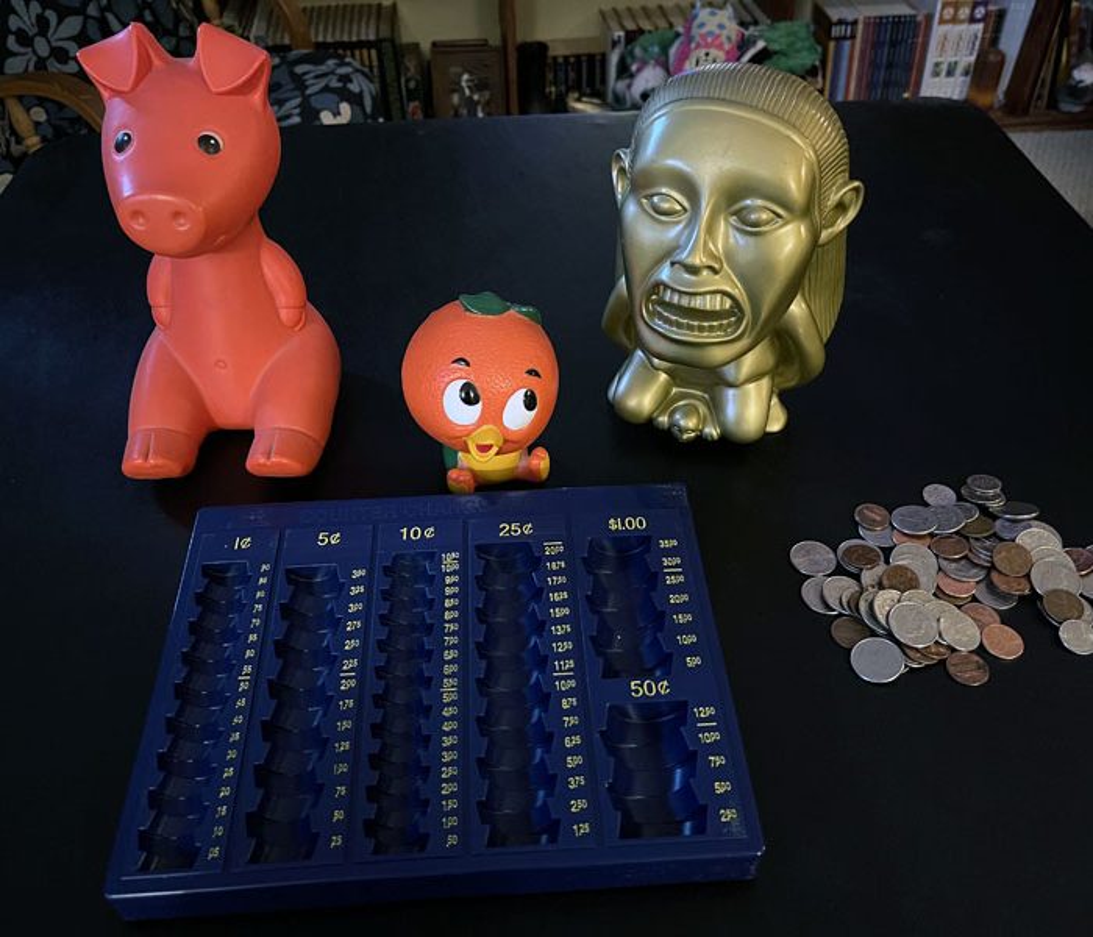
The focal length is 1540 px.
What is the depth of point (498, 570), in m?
0.731
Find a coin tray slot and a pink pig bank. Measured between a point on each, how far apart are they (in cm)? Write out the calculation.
Coin tray slot: at (194, 722), depth: about 67.8 cm
Pink pig bank: at (210, 258), depth: about 76.3 cm
Difference in the image plane: about 21.6 cm
Depth difference = 76.3 - 67.8 = 8.5 cm
Total distance = sqrt(difference in the image plane^2 + depth difference^2) = sqrt(21.6^2 + 8.5^2) = 23.2 cm
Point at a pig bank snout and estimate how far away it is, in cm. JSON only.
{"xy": [163, 224], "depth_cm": 70.7}
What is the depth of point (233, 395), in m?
0.800
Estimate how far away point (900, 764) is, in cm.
67.8
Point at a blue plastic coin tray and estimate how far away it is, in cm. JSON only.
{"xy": [434, 706], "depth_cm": 67.1}
